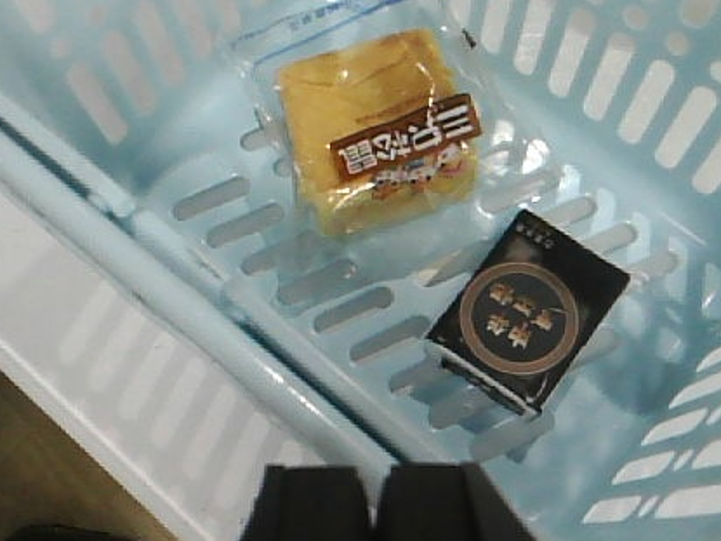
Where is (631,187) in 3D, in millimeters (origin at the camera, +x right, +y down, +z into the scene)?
(125, -38, 397)

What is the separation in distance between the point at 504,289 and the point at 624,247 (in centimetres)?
7.2

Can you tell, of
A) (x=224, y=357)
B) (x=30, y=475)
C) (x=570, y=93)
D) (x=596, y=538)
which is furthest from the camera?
(x=30, y=475)

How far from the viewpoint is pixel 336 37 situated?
383 mm

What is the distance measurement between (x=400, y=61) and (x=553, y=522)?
202 millimetres

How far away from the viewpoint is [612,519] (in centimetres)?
29.7

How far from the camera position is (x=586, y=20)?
34.9 cm

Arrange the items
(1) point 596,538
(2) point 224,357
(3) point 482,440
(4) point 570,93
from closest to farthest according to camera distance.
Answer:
(2) point 224,357 → (1) point 596,538 → (3) point 482,440 → (4) point 570,93

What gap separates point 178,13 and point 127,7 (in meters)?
0.030

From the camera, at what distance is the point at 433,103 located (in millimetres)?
358

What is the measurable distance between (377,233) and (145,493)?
0.501 ft

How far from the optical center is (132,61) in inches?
14.62

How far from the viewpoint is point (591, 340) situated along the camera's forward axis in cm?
37.4

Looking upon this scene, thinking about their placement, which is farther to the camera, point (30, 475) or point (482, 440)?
point (30, 475)

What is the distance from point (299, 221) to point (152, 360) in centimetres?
9.3

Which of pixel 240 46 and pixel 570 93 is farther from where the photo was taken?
pixel 240 46

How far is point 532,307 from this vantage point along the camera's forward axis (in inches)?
13.88

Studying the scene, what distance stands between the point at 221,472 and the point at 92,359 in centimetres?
8.0

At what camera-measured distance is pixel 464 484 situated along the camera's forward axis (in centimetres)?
10.5

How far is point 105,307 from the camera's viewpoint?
396 mm

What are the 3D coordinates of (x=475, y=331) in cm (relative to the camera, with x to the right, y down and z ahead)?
(4.7, 2.5, 35.0)

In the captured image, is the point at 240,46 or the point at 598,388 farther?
the point at 240,46

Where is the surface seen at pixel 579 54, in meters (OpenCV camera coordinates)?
(0.093, -0.091, 0.367)
